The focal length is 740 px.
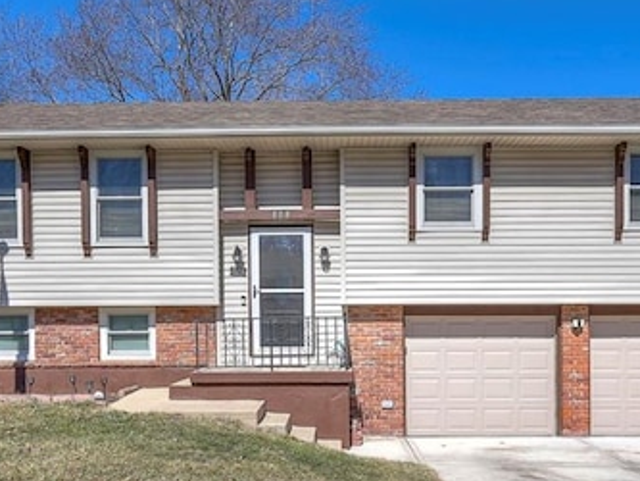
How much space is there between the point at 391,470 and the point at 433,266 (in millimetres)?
3448

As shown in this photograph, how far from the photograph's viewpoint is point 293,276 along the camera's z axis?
11059 mm

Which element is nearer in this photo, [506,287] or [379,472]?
[379,472]

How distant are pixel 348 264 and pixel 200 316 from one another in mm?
2311

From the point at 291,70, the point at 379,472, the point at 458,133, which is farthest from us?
the point at 291,70

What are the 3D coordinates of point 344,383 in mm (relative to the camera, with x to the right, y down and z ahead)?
(337, 1890, 9924)

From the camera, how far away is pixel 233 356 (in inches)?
431

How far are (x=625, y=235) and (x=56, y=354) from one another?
8.48 m

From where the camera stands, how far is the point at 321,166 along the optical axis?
10967mm

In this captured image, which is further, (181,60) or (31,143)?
(181,60)

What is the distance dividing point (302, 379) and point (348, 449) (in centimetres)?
109

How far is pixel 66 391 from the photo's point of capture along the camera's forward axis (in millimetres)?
10921

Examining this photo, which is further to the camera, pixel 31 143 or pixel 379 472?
pixel 31 143

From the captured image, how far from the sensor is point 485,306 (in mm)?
10844

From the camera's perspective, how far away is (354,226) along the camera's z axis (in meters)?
10.6

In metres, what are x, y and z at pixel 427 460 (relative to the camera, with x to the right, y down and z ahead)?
(1.32, 2.68, 9.18)

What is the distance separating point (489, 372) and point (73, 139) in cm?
692

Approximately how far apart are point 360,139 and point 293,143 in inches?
40.3

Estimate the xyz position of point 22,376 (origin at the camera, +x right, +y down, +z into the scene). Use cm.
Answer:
(-432, 195, 1092)

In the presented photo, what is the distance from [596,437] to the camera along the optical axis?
10.8 metres

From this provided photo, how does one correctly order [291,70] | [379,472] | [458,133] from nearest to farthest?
[379,472]
[458,133]
[291,70]

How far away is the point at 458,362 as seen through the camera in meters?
11.0

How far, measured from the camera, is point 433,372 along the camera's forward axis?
433 inches
